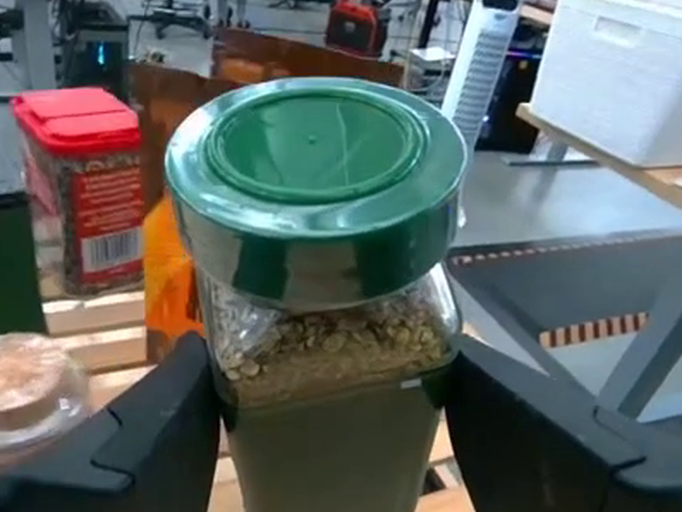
(1) How much is the distance from the spot at [622, 263] to the spot at [45, 109] in metres?
Solution: 2.473 meters
(2) distance the spot at [596, 219] and the spot at [261, 222]
Give it in metres.
Solution: 2.874 meters
(3) Which is closer to the camera if you compare the spot at [261, 222] and the spot at [545, 249]?
Solution: The spot at [261, 222]
(4) Depth-wise, which is further back, the spot at [622, 263] or the spot at [382, 322]?
Solution: The spot at [622, 263]
(5) Does the spot at [596, 219] fall at a range of less than 1 meter from the camera?
Solution: No
(6) I need the actual distance from the spot at [545, 249] to the spot at [382, 322], not the on-screen one. Give it in metres.
Solution: 2.395 meters
(7) Which sits in front relative to the camera, the spot at [45, 109] or the spot at [91, 451]?
Solution: The spot at [91, 451]
